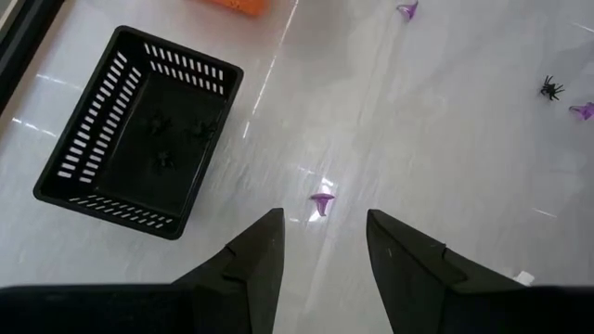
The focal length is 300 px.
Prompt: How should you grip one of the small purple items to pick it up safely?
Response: Gently, with a light pinch.

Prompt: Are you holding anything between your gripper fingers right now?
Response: No, nothing.

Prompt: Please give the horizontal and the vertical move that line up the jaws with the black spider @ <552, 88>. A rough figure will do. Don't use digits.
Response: right twelve inches, up one inch

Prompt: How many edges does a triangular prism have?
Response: Nine edges.

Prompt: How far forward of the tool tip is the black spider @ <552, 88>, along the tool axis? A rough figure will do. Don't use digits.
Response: twelve inches

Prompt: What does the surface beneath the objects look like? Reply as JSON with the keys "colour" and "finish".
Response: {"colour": "light grey", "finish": "shiny"}

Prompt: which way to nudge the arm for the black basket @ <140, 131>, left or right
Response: left

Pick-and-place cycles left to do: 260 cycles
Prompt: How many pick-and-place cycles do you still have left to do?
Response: I have 260 cycles left to do.

